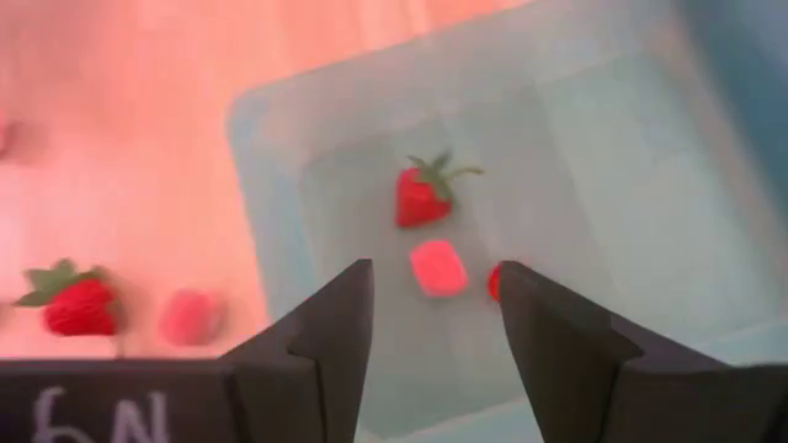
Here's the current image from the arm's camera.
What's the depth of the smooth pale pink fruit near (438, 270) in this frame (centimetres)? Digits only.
20.2
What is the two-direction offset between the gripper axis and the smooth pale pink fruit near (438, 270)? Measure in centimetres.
1.2 right and 3.9 down
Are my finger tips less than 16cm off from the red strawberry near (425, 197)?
yes
